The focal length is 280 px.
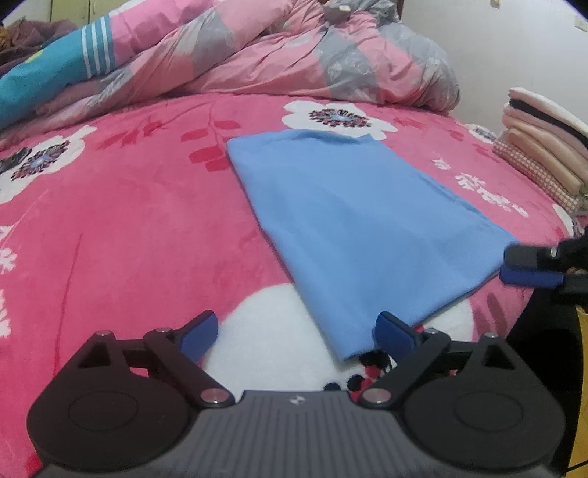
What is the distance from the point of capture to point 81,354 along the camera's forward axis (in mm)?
69

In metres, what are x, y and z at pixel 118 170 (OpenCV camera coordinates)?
(-0.225, -0.104, 0.285)

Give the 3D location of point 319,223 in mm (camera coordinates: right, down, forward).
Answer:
(19, -23, 212)

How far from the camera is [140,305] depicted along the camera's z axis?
0.156m

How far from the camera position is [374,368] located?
5.73 inches

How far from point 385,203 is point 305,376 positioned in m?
0.173

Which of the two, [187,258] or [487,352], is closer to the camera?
[487,352]

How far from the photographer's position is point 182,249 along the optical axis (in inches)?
7.74

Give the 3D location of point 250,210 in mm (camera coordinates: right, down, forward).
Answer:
(-39, -37, 240)

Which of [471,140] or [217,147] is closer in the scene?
[217,147]

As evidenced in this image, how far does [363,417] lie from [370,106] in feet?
2.405

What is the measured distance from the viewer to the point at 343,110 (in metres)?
0.567

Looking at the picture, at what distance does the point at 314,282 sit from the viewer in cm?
17.1

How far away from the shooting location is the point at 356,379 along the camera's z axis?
0.140 meters

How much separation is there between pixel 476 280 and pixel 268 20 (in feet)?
2.737

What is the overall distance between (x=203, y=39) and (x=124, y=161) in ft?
1.443

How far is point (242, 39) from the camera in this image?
559 mm

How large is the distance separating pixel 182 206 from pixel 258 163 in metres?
0.093

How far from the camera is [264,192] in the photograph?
240 millimetres

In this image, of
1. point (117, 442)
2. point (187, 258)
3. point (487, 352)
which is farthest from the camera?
point (187, 258)

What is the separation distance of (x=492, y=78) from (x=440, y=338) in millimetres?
1939

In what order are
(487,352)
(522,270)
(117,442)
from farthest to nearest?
(522,270) > (487,352) > (117,442)

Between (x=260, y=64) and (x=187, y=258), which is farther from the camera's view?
(x=260, y=64)
